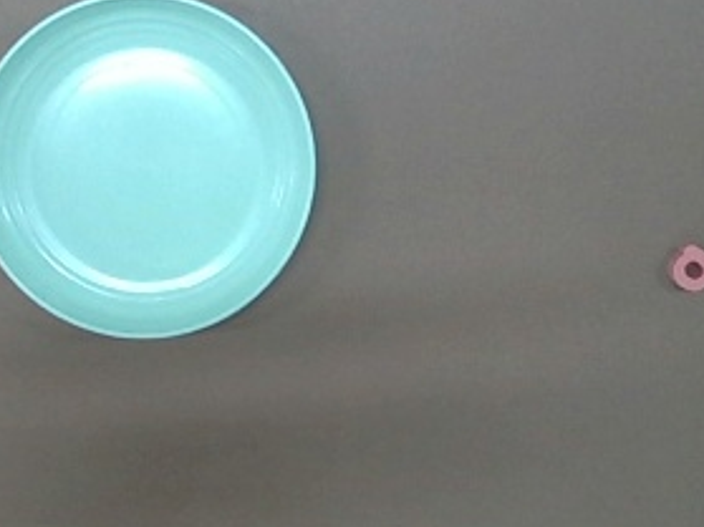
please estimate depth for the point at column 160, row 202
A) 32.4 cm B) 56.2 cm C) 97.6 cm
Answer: B
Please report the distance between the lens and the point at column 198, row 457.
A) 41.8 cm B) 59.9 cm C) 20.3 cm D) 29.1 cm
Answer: B
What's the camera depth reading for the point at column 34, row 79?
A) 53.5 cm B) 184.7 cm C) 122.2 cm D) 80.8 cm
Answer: A
